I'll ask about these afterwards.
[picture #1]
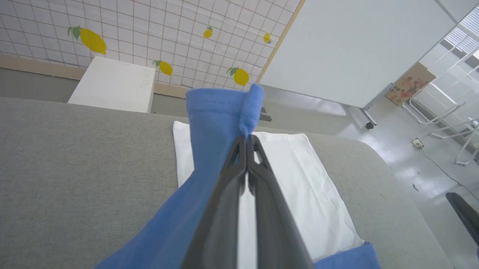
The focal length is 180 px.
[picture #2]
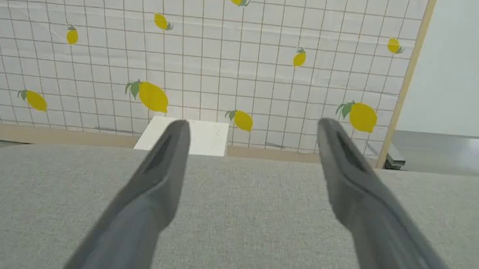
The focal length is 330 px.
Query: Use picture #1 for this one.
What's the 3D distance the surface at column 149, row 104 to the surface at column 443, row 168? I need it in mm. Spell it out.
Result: two thousand four hundred sixty-three millimetres
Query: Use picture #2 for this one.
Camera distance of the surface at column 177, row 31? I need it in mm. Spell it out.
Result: seven hundred ninety-four millimetres
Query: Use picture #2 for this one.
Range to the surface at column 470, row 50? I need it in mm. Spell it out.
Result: nine hundred sixty millimetres
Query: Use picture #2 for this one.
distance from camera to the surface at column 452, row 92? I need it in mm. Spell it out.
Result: one thousand thirty millimetres
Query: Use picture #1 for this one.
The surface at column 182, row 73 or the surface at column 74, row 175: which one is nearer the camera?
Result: the surface at column 74, row 175
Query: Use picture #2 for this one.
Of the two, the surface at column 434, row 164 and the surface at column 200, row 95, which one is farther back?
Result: the surface at column 434, row 164
